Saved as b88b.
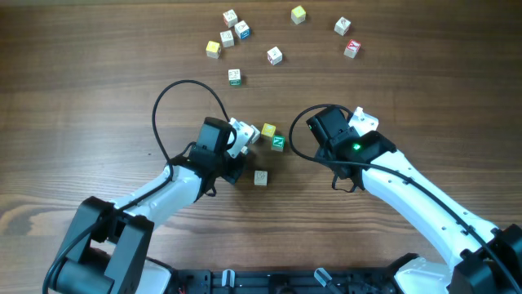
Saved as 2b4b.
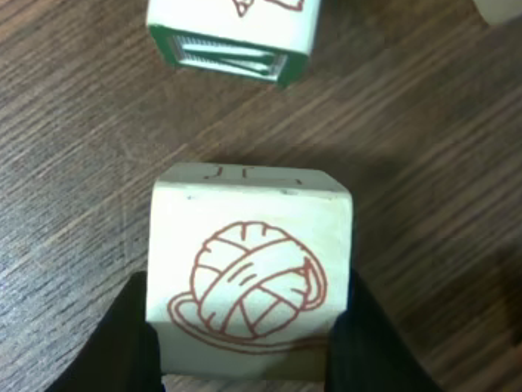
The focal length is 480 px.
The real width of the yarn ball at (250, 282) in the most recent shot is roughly 20 millimetres.
